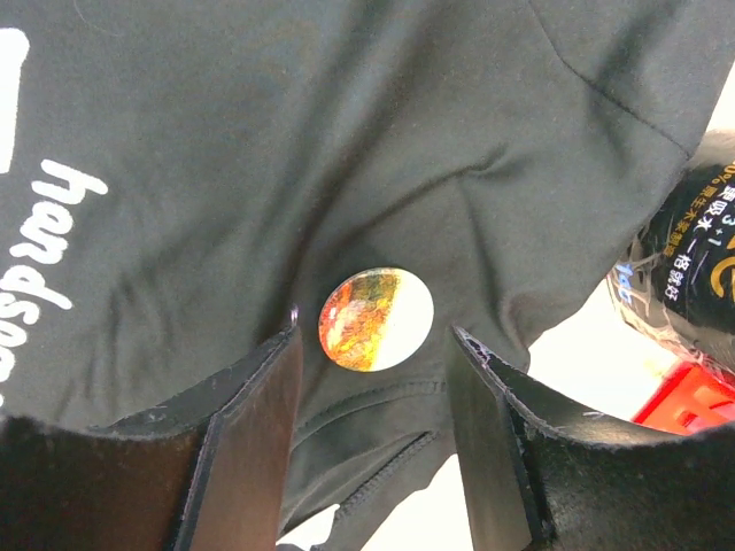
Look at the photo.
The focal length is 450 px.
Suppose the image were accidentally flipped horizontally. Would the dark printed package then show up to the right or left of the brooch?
Left.
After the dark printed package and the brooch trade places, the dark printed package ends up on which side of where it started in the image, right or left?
Left.
